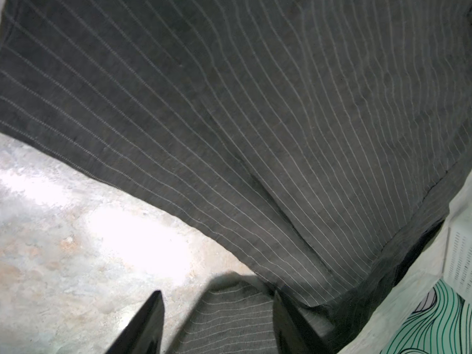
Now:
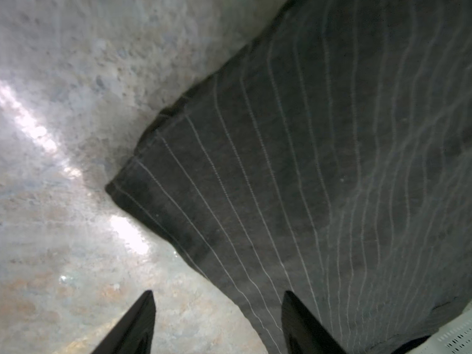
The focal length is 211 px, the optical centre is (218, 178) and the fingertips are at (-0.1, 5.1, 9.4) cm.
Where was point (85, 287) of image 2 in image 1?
[46, 245]
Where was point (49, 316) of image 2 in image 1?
[33, 274]
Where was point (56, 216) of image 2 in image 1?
out of view
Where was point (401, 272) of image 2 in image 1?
[348, 154]
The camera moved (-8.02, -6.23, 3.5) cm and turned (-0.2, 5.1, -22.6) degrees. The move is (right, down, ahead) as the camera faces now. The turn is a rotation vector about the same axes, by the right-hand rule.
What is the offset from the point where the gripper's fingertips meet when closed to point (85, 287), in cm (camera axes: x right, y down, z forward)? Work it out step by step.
In image 1: (46, 245)
Lens distortion: small
Without the rotation = (46, 245) rotated by (0.2, -5.1, 22.6) degrees = (-1, 169)
Disparity in y = 169 − 287 = -118 px
Pixels from centre = 169 − 178 = -9 px
Depth = (focal length × move down − pixels from centre × move ahead) / disparity = (211 × (-6.23) − (-9) × 3.5) / (-118) = (-1314.53 − (-31.5)) / (-118) = -1283.03 / (-118) = 10.9 cm
Right of the camera ≈ -6.9 cm
Down from the camera ≈ 5.2 cm
Offset = (right, down, depth) − fingertips = (-6.9, 5.2, 10.9) − (-0.1, 5.1, 9.4) = (-6.8, 0.1, 1.5) cm
If I closed now, would that point be between the fingertips? no
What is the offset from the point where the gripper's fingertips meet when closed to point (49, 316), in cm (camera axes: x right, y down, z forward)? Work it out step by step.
In image 1: (33, 274)
Lens distortion: small
Without the rotation = (33, 274) rotated by (0.2, -5.1, 22.6) degrees = (-28, 193)
Disparity in y = 193 − 316 = -123 px
Pixels from centre = 193 − 178 = 15 px
Depth = (focal length × move down − pixels from centre × move ahead) / disparity = (211 × (-6.23) − 15 × 3.5) / (-123) = (-1314.53 − 52.5) / (-123) = -1367.03 / (-123) = 11.1 cm
Right of the camera ≈ -8.9 cm
Down from the camera ≈ 6.8 cm
Offset = (right, down, depth) − fingertips = (-8.9, 6.8, 11.1) − (-0.1, 5.1, 9.4) = (-8.8, 1.7, 1.7) cm
If I closed now, would that point be between the fingertips? no
